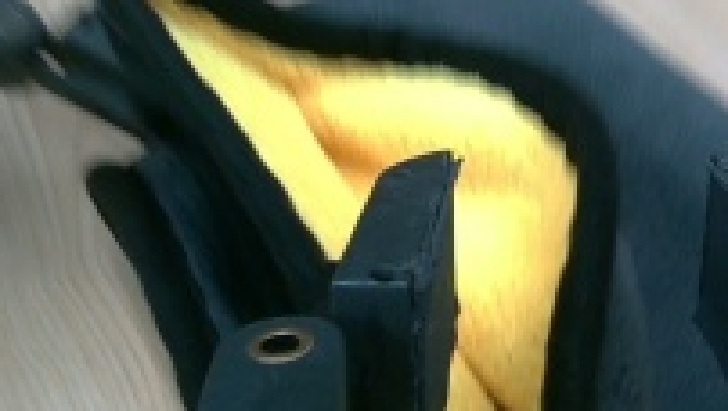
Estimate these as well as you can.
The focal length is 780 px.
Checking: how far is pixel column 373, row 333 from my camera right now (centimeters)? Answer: 7.5 centimeters.
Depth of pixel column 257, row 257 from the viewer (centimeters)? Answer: 20.2 centimeters.
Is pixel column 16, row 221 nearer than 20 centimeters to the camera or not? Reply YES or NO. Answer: NO.
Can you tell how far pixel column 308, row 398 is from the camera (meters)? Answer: 0.064 meters.
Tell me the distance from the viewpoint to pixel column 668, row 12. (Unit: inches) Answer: 9.1 inches.
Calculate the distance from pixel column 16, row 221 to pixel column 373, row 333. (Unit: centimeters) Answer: 19.2 centimeters.
